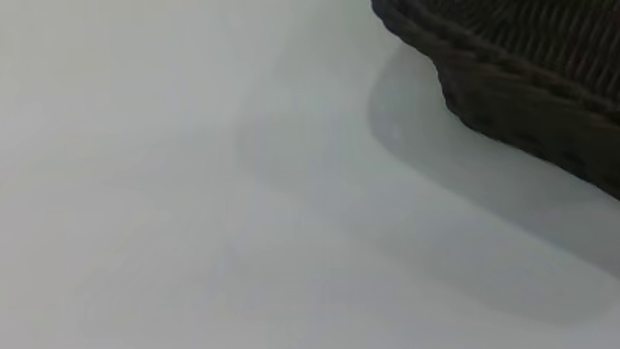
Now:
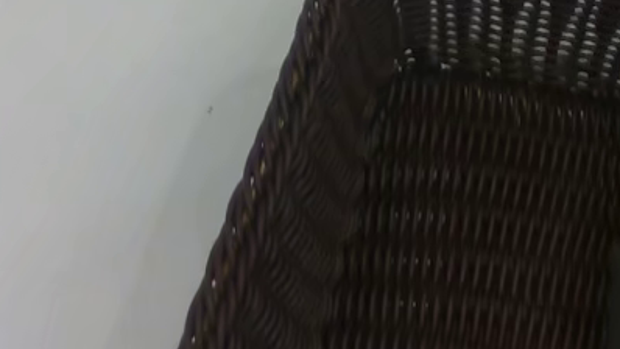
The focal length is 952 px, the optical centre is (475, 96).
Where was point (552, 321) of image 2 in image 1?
out of view
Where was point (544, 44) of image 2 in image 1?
out of view
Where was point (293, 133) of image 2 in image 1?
out of view
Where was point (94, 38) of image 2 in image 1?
out of view
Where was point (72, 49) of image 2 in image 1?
out of view
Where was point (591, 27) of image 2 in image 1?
out of view
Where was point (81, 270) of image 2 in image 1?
out of view
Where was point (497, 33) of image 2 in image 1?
out of view
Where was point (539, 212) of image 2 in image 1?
out of view
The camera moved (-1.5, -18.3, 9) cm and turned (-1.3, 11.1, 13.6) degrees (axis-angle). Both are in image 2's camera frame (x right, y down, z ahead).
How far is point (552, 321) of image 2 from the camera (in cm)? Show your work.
Same point in image 1: out of view, so can't triangulate
Depth by eye ≈ 43.4 cm
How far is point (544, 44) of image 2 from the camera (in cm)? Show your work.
Same point in image 1: out of view, so can't triangulate
Depth by eye ≈ 49.2 cm
